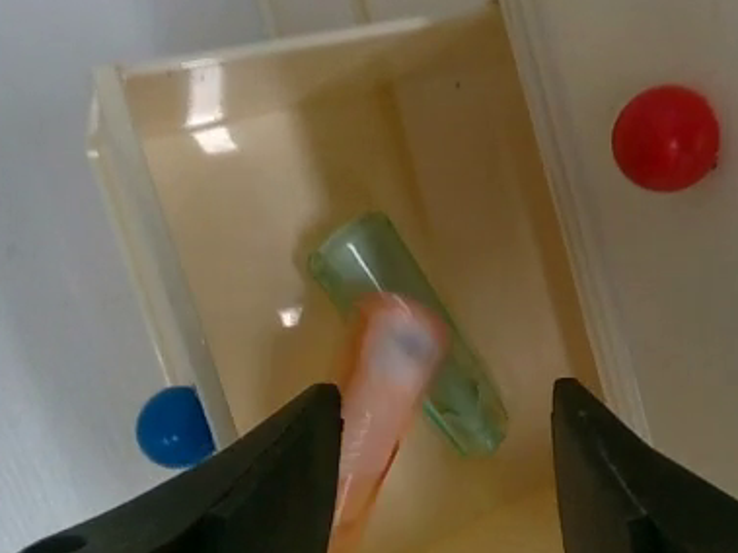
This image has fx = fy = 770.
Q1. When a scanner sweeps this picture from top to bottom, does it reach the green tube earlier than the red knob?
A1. No.

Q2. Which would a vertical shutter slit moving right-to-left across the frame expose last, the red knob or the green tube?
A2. The green tube.

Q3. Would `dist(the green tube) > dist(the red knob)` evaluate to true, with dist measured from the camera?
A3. Yes.

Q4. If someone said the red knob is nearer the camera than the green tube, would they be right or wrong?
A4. Right.

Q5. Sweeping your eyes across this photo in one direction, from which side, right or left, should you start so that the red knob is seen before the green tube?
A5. Right.

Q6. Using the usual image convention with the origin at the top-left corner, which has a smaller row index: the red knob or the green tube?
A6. The red knob.

